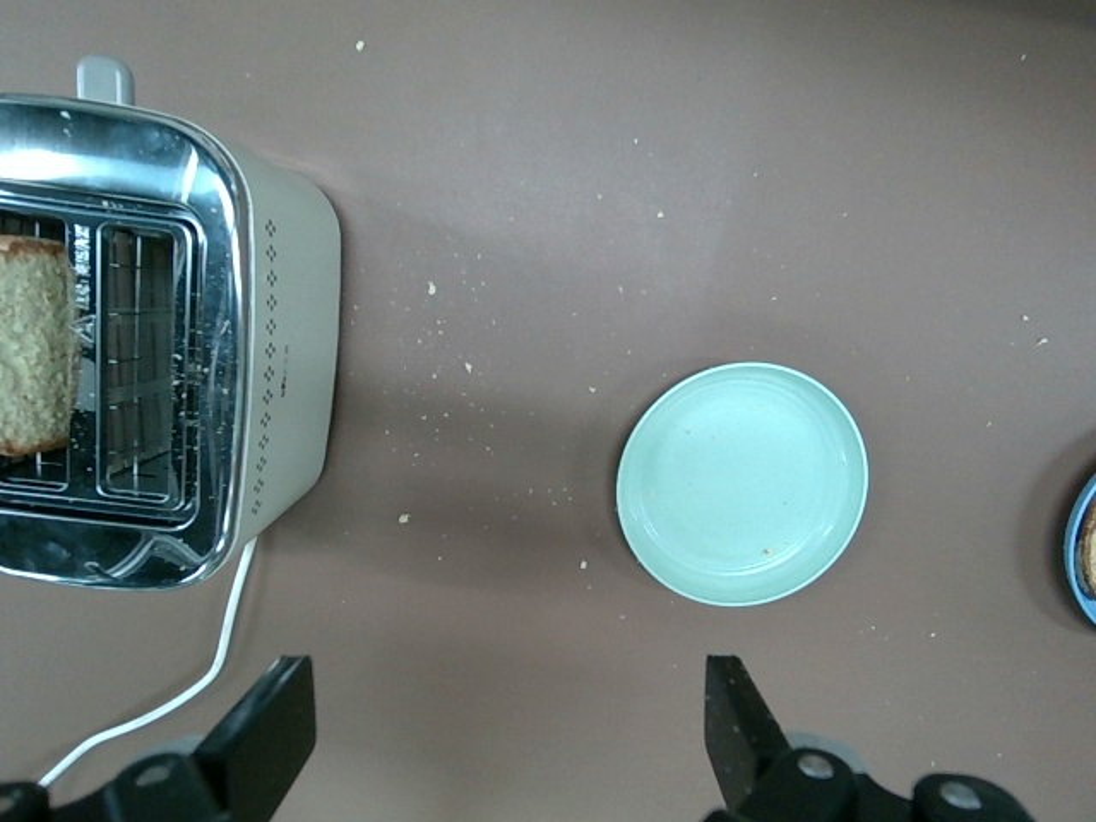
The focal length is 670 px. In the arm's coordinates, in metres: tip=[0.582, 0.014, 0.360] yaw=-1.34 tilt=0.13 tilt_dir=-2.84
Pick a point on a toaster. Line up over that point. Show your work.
Toaster: at (202, 249)
Going straight down, the gripper lands at: (535, 398)
Offset right in the image ~ -0.156 m
Offset up in the image ~ 0.112 m
Image right, in the arm's axes = (cos(yaw), sin(yaw)) = (cos(-1.34), sin(-1.34)) = (0.229, -0.973)
Image up, in the arm's axes = (-sin(yaw), cos(yaw)) = (0.973, 0.229)
Move = offset right * image right + offset up * image up = -0.156 * (0.229, -0.973) + 0.112 * (0.973, 0.229) = (0.073, 0.177) m
Goal = tip + move = (0.582, 0.014) + (0.073, 0.177) = (0.655, 0.191) m
Length of the move = sqrt(0.073**2 + 0.177**2) = 0.191 m
Lined up already (within 0.02 m)? 0.191 >= 0.02, so no
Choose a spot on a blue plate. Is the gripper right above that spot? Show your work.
Blue plate: at (744, 470)
Going straight down, the gripper lands at: (535, 398)
Offset right in the image ~ 0.166 m
Offset up in the image ~ -0.062 m
Image right, in the arm's axes = (cos(yaw), sin(yaw)) = (cos(-1.34), sin(-1.34)) = (0.229, -0.973)
Image up, in the arm's axes = (-sin(yaw), cos(yaw)) = (0.973, 0.229)
Move = offset right * image right + offset up * image up = 0.166 * (0.229, -0.973) + (-0.062) * (0.973, 0.229) = (-0.022, -0.176) m
Goal = tip + move = (0.582, 0.014) + (-0.022, -0.176) = (0.560, -0.162) m
Length of the move = sqrt((-0.022)**2 + (-0.176)**2) = 0.177 m
Lined up (within 0.02 m)? 0.177 >= 0.02, so no
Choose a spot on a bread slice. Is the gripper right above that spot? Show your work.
Bread slice: at (40, 346)
Going straight down, the gripper lands at: (535, 398)
Offset right in the image ~ -0.242 m
Offset up in the image ~ 0.067 m
Image right, in the arm's axes = (cos(yaw), sin(yaw)) = (cos(-1.34), sin(-1.34)) = (0.229, -0.973)
Image up, in the arm's axes = (-sin(yaw), cos(yaw)) = (0.973, 0.229)
Move = offset right * image right + offset up * image up = -0.242 * (0.229, -0.973) + 0.067 * (0.973, 0.229) = (0.010, 0.251) m
Goal = tip + move = (0.582, 0.014) + (0.010, 0.251) = (0.592, 0.265) m
Length of the move = sqrt(0.010**2 + 0.251**2) = 0.251 m
Lined up (within 0.02 m)? 0.251 >= 0.02, so no
